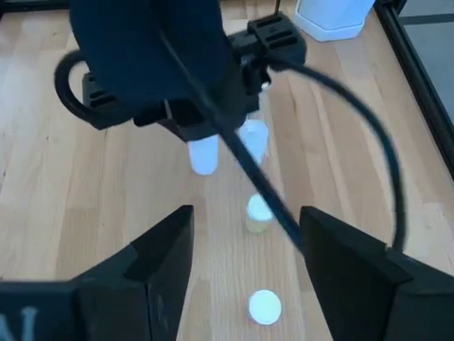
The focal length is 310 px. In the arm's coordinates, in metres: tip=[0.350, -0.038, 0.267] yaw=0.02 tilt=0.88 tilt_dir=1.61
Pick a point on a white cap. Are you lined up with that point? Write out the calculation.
White cap: pixel (265, 302)
Going straight down, the gripper lands at: (233, 300)
Offset right in the image ≈ 0.025 m
Offset up in the image ≈ -0.008 m
Image right, in the arm's axes = (cos(yaw), sin(yaw)) = (cos(0.02), sin(0.02)) = (1.000, 0.020)
Image up, in the arm's axes = (-sin(yaw), cos(yaw)) = (-0.020, 1.000)
Move = offset right × image right + offset up × image up = 0.025 × (1.000, 0.020) + (-0.008) × (-0.020, 1.000) = (0.025, -0.007) m
New position = tip + move = (0.350, -0.038) + (0.025, -0.007) = (0.375, -0.045) m
Distance to move = √(0.025² + (-0.007)²) = 0.026 m
Lined up (within 0.02 m)? 0.026 ≥ 0.02, so no
